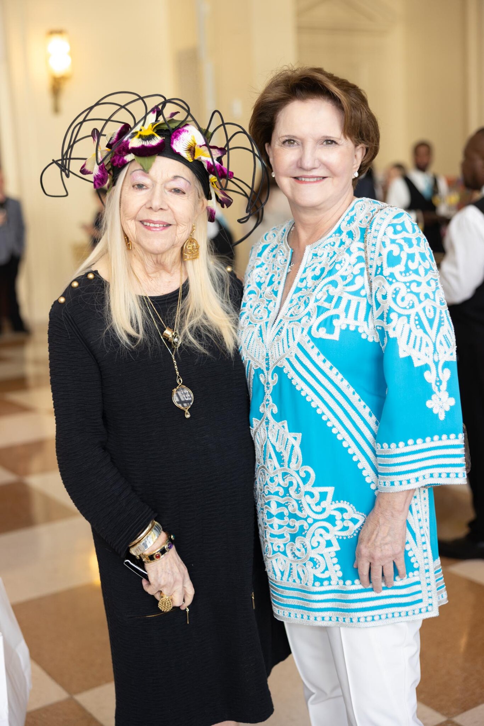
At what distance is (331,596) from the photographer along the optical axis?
61.1 inches

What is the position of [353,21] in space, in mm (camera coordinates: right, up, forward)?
(1444, 4422, 10266)

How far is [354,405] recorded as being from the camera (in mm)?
1497

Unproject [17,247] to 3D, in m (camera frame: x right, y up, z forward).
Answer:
(-2.56, 1.32, 9.04)

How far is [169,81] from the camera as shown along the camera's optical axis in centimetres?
898

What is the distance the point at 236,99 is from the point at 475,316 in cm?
545

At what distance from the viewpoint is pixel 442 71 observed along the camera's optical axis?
10672 mm

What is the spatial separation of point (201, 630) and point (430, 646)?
1.04 m

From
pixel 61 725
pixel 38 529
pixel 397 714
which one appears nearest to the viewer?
pixel 397 714

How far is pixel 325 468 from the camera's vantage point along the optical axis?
4.98 ft

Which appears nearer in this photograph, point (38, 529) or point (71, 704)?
point (71, 704)

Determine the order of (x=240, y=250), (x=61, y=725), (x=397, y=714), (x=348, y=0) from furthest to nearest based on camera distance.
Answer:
1. (x=348, y=0)
2. (x=240, y=250)
3. (x=61, y=725)
4. (x=397, y=714)

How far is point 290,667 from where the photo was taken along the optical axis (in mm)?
2346

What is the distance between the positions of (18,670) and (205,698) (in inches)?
16.9

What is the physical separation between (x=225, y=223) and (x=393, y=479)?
5097 mm

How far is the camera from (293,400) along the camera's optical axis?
153cm

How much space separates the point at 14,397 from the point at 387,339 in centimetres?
493

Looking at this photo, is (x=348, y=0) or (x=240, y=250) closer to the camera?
(x=240, y=250)

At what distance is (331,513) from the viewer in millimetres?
1526

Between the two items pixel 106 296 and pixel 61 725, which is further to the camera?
pixel 61 725

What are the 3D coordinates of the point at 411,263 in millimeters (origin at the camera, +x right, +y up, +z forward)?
(303, 178, 1421)

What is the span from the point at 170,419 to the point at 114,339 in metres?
0.19

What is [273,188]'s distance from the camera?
4762mm
